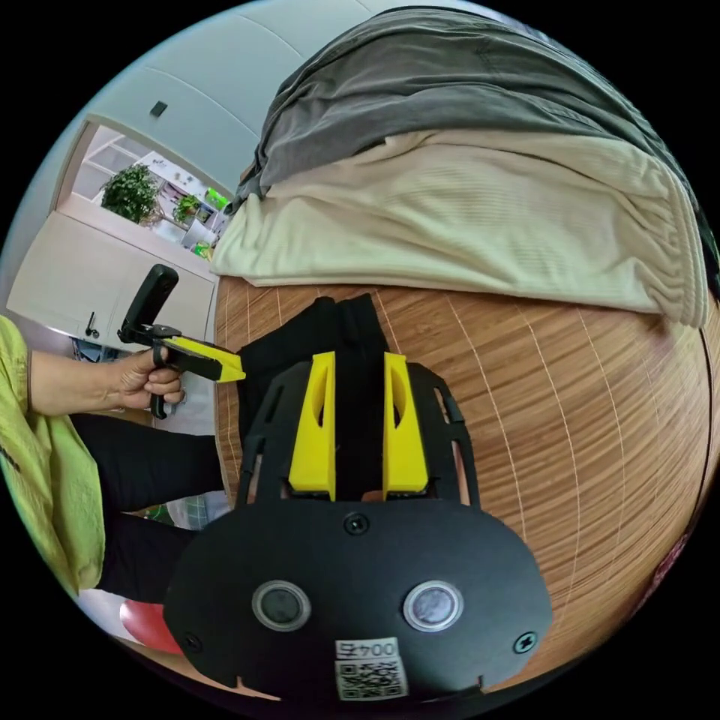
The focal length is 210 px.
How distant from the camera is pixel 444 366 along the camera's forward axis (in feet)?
0.533

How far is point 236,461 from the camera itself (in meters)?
0.230

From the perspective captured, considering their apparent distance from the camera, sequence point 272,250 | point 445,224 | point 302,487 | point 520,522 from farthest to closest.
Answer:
point 272,250 → point 445,224 → point 520,522 → point 302,487

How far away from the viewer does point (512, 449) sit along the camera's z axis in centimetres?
12.8

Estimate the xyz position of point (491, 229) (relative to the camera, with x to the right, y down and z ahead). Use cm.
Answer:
(11.3, -11.9, 13.8)

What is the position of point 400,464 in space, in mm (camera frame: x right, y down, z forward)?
(13, 33, 66)

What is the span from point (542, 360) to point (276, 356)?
25.5 centimetres

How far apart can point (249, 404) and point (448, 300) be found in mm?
241

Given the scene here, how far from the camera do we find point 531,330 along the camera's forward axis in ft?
0.447

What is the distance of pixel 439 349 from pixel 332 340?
0.321 ft

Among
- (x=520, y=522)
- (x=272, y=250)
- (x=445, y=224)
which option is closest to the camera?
(x=520, y=522)

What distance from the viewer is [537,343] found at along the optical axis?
0.133m

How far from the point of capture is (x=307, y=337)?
0.689 ft

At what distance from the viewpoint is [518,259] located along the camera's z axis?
5.19 inches

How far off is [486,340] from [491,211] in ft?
0.391

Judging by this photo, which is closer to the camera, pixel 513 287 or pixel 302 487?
pixel 302 487

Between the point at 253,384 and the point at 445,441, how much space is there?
0.223 m

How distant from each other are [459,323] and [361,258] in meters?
0.116

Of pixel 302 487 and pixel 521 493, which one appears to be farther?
pixel 521 493

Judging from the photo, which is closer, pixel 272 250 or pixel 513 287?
pixel 513 287

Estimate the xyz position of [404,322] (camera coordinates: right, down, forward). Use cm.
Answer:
(3.9, -3.9, 18.3)

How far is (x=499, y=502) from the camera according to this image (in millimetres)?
122

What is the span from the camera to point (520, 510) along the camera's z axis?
0.113m
